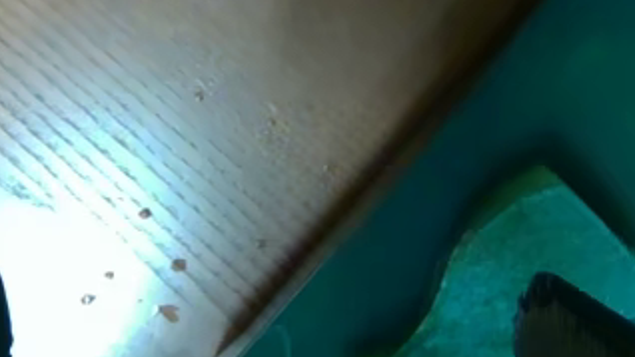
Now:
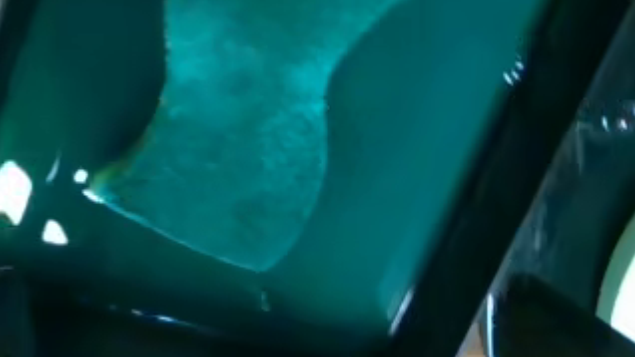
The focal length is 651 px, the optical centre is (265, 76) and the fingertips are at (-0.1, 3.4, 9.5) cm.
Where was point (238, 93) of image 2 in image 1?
[495, 348]
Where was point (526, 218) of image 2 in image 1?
out of view
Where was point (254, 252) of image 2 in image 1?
out of view
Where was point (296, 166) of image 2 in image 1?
out of view
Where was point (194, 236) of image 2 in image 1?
out of view
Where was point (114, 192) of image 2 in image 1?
out of view
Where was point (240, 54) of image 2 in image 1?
[507, 316]
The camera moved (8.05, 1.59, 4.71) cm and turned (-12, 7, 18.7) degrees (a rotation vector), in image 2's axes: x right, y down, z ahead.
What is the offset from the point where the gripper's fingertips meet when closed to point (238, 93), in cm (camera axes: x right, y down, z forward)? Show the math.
Same point in image 1: (495, 348)
Lens distortion: small
Corrected for the turn = (495, 348) rotated by (12, -7, -18.7) degrees = (448, 127)
Disparity in x = 448 - 238 = 210 px
Pixels from centre = 448 - 265 = 183 px
Depth = (focal length * move right - pixels from centre * move ahead) / disparity = (651 * 8.05 - 183 * 4.71) / 210 = (5240.55 - 861.93) / 210 = 4378.62 / 210 = 20.9 cm
Right of the camera = (x - centre x) * depth / focal length = (238 - 265) * 20.9 / 651 = -0.9 cm
Down from the camera = (y - centre y) * depth / focal length = (93 - 76) * 20.9 / 651 = 0.5 cm
Offset = (right, down, depth) - fingertips = (-0.9, 0.5, 20.9) - (-0.1, 3.4, 9.5) = (-0.8, -2.9, 11.4) cm
Between the fingers? no
